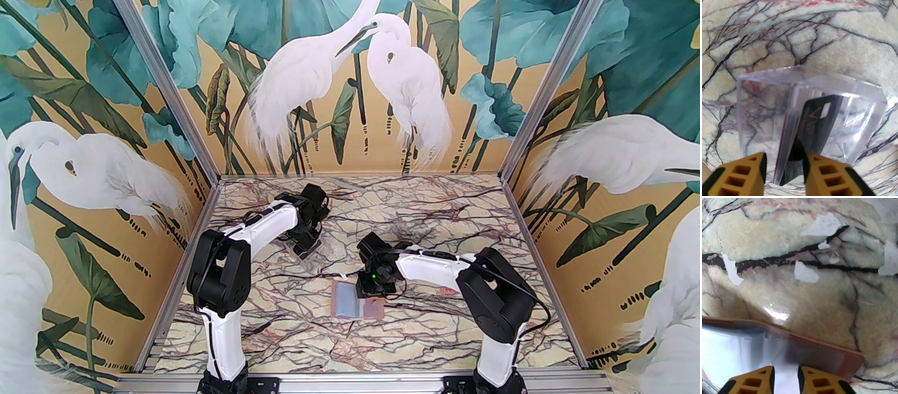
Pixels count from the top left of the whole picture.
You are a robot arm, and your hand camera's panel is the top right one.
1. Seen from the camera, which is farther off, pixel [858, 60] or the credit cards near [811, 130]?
Pixel [858, 60]
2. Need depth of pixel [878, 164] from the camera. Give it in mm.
147 mm
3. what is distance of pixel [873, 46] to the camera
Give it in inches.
4.0 in
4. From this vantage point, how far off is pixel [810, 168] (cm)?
6.8 cm
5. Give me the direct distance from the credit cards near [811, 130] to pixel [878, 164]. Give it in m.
0.158 m
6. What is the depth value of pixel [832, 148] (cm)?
14.8 cm
